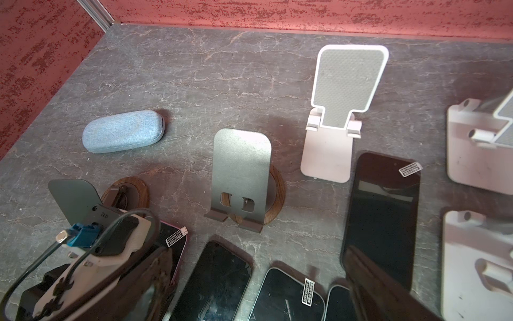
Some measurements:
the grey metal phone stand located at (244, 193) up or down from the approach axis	down
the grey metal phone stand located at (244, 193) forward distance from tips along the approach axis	10.1 cm
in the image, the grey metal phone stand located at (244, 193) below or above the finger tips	above
